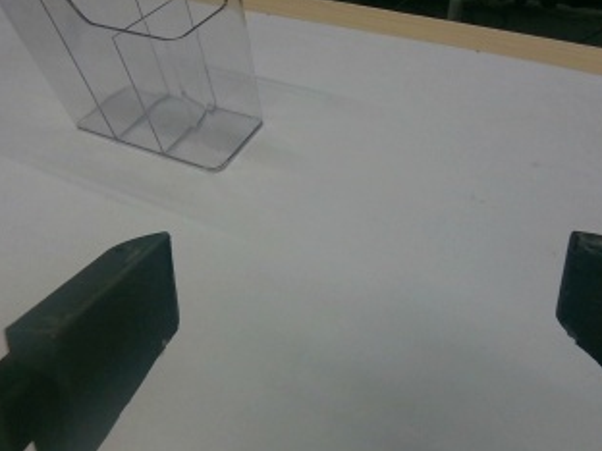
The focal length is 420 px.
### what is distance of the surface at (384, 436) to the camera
Estimated at 162 mm.

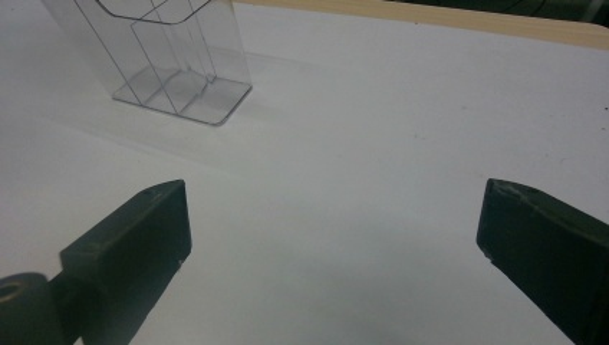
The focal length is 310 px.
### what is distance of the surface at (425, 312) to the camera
Estimated at 157 mm.

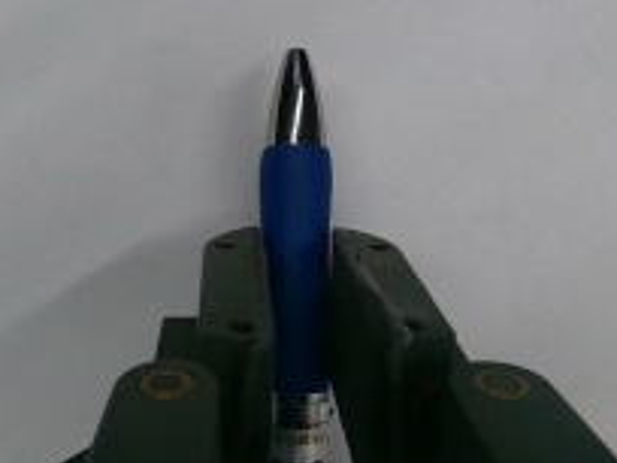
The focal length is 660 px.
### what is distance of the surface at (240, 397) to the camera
Estimated at 75 mm.

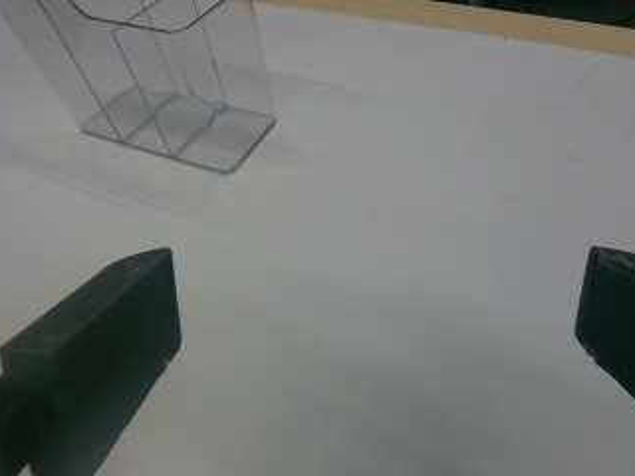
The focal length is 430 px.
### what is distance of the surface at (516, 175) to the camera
Estimated at 233 mm.

